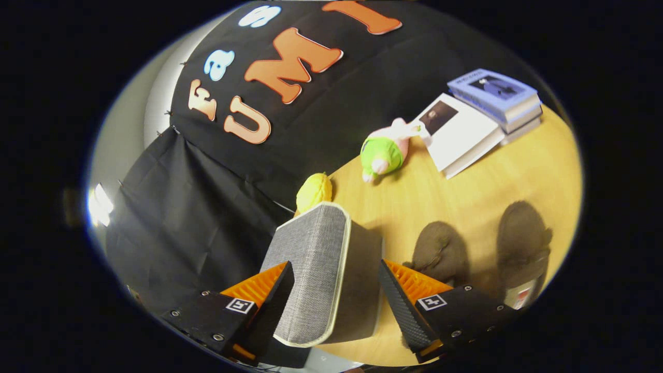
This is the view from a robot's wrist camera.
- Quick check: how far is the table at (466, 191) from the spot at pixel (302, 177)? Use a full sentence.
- The table at (466, 191) and the spot at pixel (302, 177) are 88.9 cm apart.
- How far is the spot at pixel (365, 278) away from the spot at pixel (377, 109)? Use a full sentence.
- Measured in 3D, the distance from the spot at pixel (365, 278) to the spot at pixel (377, 109) is 64.4 cm.
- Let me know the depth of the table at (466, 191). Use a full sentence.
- From the lens, the table at (466, 191) is about 25.2 cm away.
